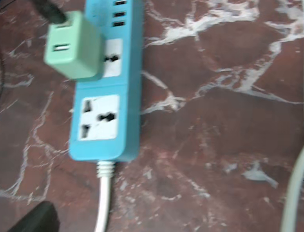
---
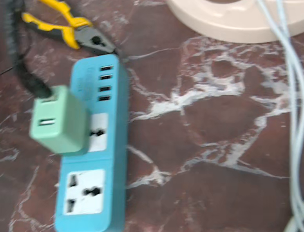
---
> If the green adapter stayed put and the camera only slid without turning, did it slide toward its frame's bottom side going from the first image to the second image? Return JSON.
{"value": "no"}
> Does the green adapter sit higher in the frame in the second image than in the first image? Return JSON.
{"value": "no"}
